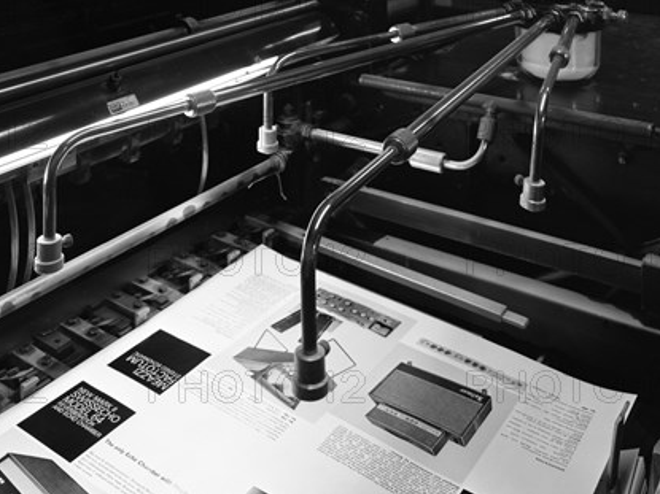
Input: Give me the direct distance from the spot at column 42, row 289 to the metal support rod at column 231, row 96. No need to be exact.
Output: about 0.6 meters
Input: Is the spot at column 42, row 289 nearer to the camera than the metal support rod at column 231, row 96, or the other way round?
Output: the metal support rod at column 231, row 96
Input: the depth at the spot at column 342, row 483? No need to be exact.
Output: about 1.7 meters
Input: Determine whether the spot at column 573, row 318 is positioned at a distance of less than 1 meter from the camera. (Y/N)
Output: N
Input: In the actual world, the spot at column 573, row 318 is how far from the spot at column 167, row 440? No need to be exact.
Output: about 0.7 meters
